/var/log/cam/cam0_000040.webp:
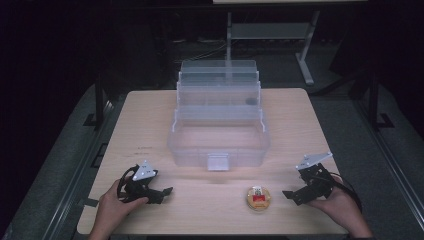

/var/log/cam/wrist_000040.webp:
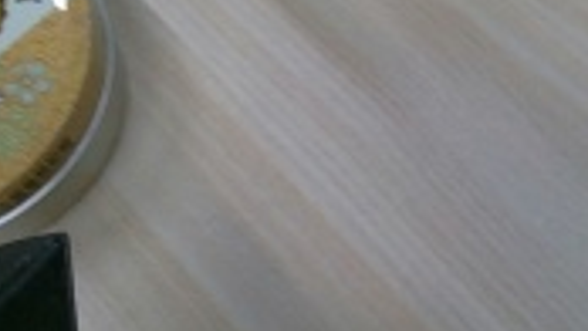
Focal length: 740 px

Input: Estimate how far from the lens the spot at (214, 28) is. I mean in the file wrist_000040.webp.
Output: 17 cm.
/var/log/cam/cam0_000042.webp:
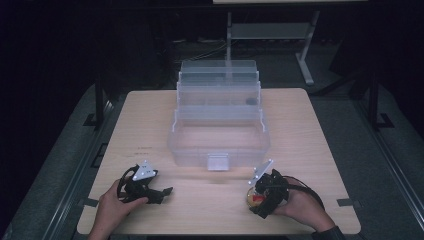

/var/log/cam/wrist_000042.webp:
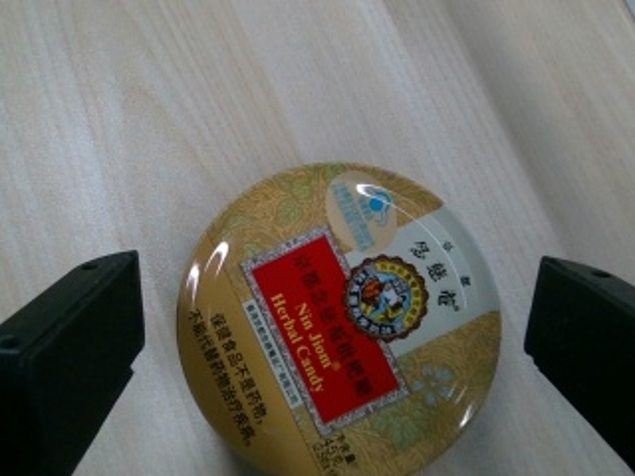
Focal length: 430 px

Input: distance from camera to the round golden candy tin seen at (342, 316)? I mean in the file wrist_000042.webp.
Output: 9 cm.
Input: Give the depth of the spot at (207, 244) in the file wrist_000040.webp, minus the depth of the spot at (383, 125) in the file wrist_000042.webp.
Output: 3 cm.
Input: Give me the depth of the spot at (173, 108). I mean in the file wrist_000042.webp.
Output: 12 cm.
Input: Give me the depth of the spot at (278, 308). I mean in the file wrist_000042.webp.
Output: 9 cm.
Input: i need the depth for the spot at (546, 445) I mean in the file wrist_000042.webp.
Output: 12 cm.
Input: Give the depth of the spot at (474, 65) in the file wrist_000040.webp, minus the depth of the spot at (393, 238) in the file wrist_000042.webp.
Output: 6 cm.
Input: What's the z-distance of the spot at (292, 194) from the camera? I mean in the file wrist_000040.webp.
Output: 15 cm.
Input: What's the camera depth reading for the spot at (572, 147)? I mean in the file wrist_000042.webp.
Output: 12 cm.
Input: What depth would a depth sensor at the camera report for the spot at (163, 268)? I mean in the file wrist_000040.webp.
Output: 15 cm.
